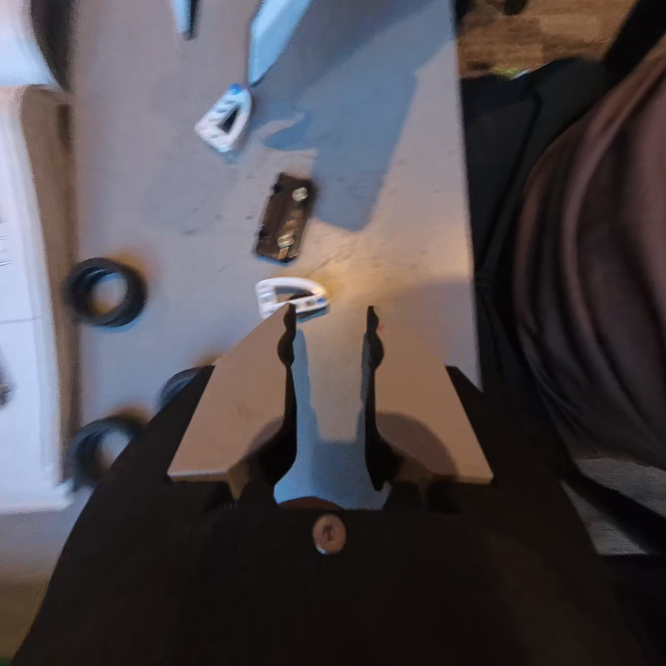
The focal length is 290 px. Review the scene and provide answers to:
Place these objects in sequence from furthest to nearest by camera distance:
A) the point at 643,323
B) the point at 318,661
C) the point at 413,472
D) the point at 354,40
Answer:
the point at 354,40 → the point at 643,323 → the point at 413,472 → the point at 318,661

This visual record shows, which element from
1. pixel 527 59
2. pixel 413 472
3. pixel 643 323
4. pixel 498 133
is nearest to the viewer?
pixel 413 472

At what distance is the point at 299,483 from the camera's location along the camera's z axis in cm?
17.5

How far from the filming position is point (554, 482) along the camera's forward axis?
0.061 meters

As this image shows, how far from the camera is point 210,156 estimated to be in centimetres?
19.5

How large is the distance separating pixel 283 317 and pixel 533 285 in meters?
0.223

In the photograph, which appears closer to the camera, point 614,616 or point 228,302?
point 614,616

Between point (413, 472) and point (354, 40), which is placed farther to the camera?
point (354, 40)

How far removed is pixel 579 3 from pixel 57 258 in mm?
1689

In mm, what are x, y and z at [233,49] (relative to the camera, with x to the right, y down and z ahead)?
(-70, -199, 203)

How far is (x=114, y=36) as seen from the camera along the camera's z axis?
7.99 inches

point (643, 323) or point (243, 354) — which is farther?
point (643, 323)

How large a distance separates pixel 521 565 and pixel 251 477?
5.4 cm

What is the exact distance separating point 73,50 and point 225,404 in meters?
0.293

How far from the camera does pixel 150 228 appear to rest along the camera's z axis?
0.190 m

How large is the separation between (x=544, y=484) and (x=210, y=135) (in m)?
0.238

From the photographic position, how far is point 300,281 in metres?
0.174

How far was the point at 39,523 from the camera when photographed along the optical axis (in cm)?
17.3

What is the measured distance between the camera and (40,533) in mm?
172

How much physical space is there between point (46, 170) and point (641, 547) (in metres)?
0.603

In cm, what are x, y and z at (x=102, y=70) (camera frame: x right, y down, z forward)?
(-16.1, -18.3, 20.0)

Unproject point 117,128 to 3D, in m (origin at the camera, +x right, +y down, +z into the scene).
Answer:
(-0.148, -0.140, 0.197)

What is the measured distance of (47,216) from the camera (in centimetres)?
17.2
